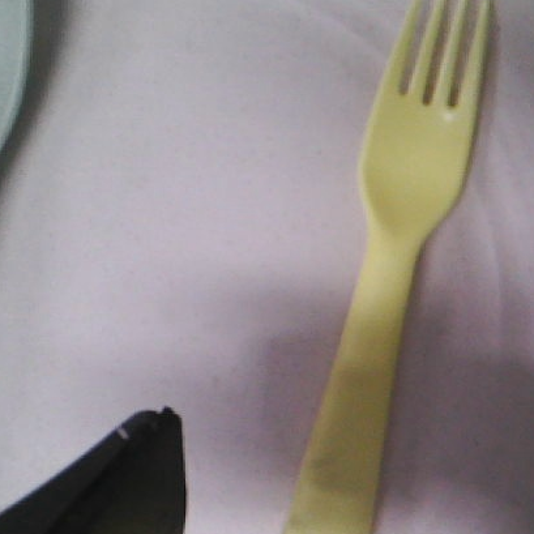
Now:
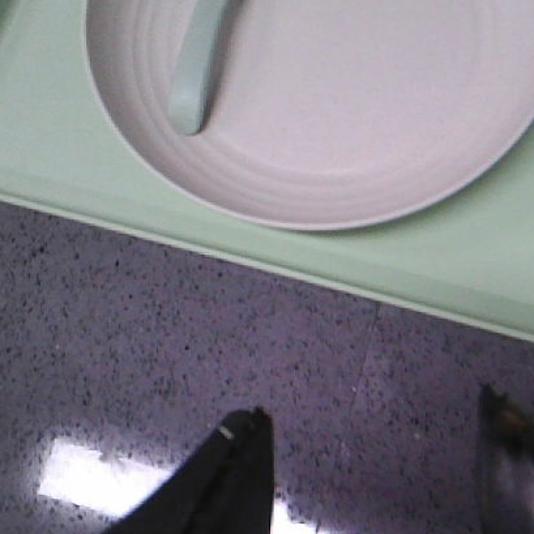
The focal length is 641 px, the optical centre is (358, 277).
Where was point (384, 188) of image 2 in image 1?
out of view
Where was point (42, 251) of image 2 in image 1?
out of view
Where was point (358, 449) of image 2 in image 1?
out of view
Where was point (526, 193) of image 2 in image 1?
out of view
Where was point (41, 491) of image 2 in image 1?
out of view
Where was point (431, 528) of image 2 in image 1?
out of view
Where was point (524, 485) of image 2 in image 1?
on the gripper
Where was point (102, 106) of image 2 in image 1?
out of view
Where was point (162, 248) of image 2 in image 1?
out of view
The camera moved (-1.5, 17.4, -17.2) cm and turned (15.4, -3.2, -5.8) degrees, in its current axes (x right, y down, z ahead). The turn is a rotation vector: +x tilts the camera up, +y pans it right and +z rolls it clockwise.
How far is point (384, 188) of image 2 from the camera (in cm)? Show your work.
Match in image 1: out of view, so can't triangulate
Depth by eye ≈ 30.1 cm
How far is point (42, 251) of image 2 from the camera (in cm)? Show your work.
Match in image 1: out of view, so can't triangulate
Depth by eye ≈ 30.9 cm
